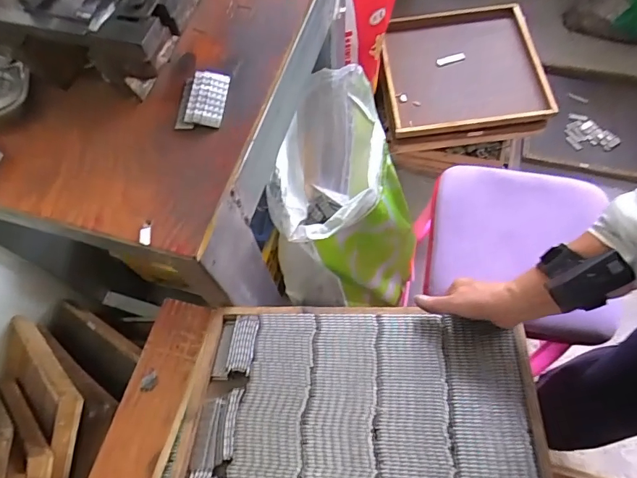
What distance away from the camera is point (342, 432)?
49.1 centimetres

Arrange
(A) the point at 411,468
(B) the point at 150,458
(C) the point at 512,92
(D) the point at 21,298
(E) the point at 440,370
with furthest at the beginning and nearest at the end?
(C) the point at 512,92, (D) the point at 21,298, (B) the point at 150,458, (E) the point at 440,370, (A) the point at 411,468

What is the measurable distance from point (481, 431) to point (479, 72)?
110.0 centimetres

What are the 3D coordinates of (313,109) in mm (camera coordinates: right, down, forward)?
(-10, -268, 914)

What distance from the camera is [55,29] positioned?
0.47 m

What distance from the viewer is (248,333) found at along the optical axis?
0.58 metres

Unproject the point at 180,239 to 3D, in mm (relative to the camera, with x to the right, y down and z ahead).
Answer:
(-146, 0, 465)

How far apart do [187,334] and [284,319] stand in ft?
0.56

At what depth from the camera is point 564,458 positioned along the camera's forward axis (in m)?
1.05

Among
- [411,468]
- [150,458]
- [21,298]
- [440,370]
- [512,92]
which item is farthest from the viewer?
[512,92]

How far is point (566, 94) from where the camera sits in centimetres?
146.1

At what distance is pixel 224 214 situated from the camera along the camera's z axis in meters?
0.51

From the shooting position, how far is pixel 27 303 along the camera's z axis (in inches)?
35.58

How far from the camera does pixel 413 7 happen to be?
1806 mm

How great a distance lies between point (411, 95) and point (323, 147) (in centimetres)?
38.1

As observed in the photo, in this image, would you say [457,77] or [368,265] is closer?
[368,265]

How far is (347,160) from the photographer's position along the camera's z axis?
39.03 inches

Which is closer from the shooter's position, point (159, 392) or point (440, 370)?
point (440, 370)

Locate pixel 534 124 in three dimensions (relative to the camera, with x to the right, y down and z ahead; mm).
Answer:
(574, -305, 1169)

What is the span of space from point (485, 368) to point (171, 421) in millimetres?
423

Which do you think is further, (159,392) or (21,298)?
(21,298)

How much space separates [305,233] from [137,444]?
0.38 metres

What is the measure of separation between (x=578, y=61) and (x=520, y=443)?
1.68 m
